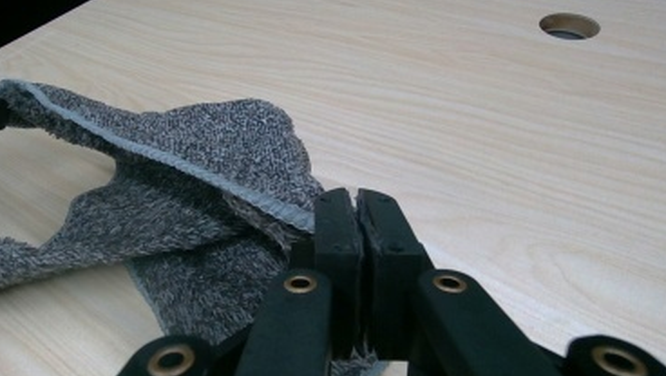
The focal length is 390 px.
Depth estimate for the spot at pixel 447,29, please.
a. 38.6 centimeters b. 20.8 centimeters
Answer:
a. 38.6 centimeters
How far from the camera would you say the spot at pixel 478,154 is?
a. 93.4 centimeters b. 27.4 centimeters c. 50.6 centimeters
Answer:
b. 27.4 centimeters
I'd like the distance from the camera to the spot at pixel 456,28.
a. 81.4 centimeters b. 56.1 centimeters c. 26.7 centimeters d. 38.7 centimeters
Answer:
d. 38.7 centimeters
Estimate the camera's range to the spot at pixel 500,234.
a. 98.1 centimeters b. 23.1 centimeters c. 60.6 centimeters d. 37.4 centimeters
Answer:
b. 23.1 centimeters
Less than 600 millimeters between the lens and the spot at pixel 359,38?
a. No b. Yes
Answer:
b. Yes
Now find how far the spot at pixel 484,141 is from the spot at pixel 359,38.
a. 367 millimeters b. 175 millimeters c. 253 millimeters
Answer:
b. 175 millimeters
